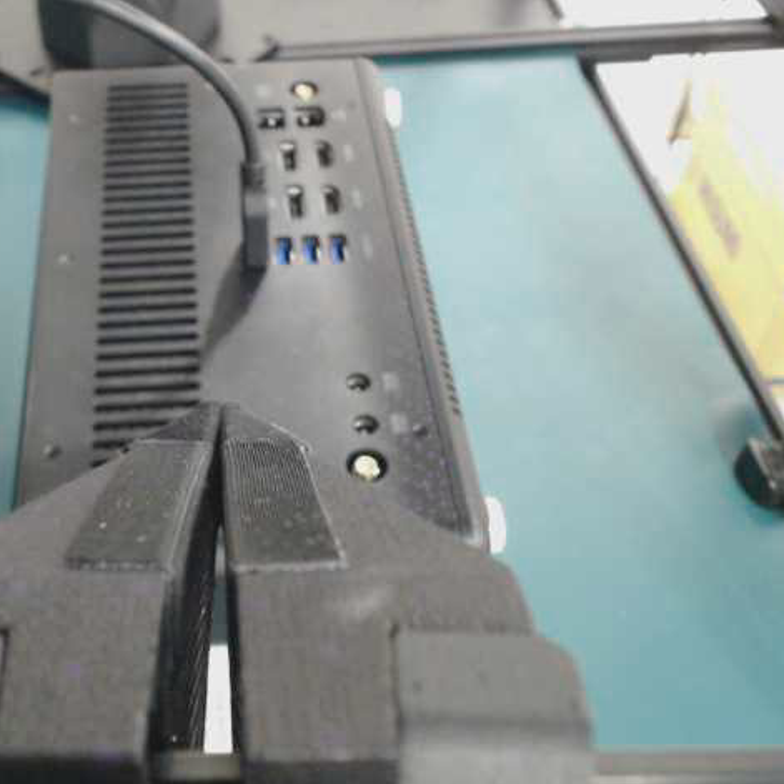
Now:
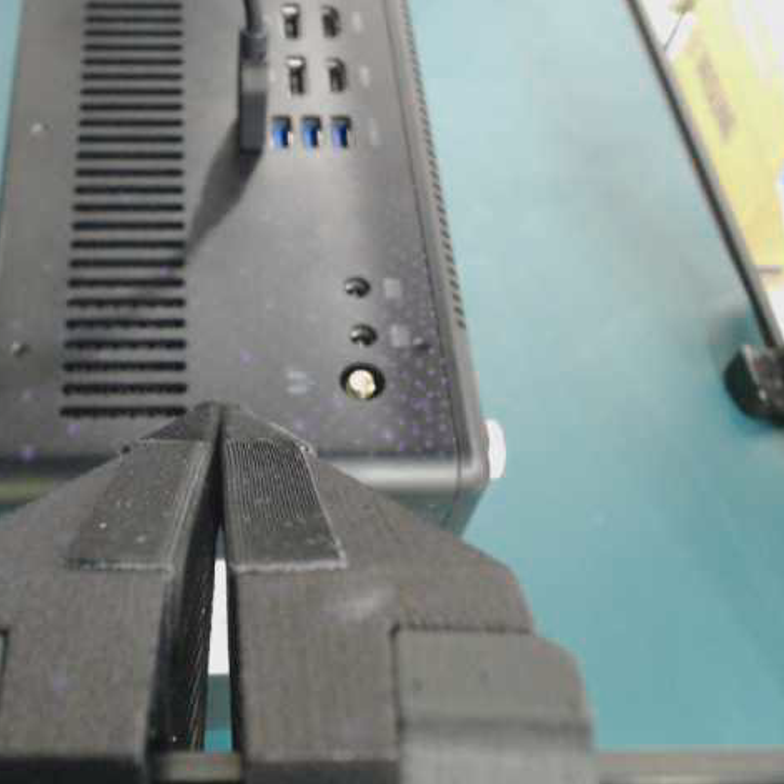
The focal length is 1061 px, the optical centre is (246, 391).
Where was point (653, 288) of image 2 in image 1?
[658, 392]
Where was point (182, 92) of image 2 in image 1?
[192, 221]
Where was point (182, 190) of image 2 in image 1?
[195, 306]
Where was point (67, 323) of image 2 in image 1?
[94, 427]
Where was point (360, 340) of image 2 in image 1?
[363, 429]
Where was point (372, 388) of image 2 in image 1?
[376, 471]
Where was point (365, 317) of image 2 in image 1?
[367, 408]
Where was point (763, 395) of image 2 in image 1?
[773, 485]
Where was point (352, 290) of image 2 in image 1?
[354, 385]
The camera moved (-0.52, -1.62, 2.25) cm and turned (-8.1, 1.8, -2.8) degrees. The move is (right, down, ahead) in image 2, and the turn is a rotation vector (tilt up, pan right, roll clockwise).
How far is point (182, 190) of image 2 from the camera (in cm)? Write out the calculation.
In image 1: (195, 306)
Lens distortion: small
Corrected for the turn = (195, 306) rotated by (8.1, -1.8, 2.8) degrees = (168, 149)
Disparity in y = 149 - 190 = -41 px
Pixels from centre = 149 - 391 = -242 px
Depth = (focal length * move down - pixels from centre * move ahead) / disparity = (1061 * (-1.62) - (-242) * 2.25) / (-41) = (-1718.82 - (-544.5)) / (-41) = -1174.32 / (-41) = 28.6 cm
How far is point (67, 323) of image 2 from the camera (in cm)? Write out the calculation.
In image 1: (94, 427)
Lens distortion: small
Corrected for the turn = (94, 427) rotated by (8.1, -1.8, 2.8) degrees = (61, 268)
Disparity in y = 268 - 323 = -55 px
Pixels from centre = 268 - 391 = -123 px
Depth = (focal length * move down - pixels from centre * move ahead) / disparity = (1061 * (-1.62) - (-123) * 2.25) / (-55) = (-1718.82 - (-276.75)) / (-55) = -1442.07 / (-55) = 26.2 cm
